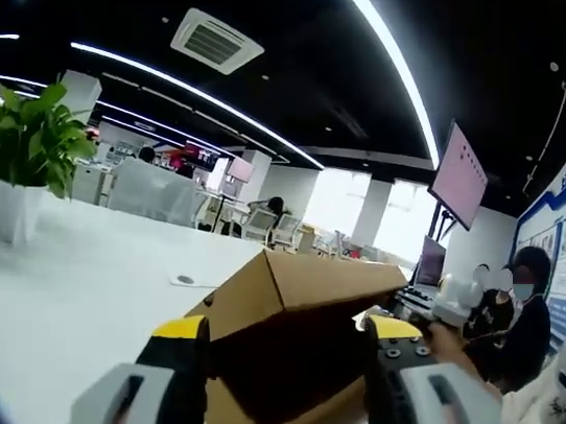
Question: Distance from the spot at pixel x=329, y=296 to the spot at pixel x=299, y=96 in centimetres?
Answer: roughly 360.2 centimeters

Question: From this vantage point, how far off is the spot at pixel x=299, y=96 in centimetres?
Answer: roughly 317.6 centimeters

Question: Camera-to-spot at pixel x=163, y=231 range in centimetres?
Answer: roughly 79.7 centimeters

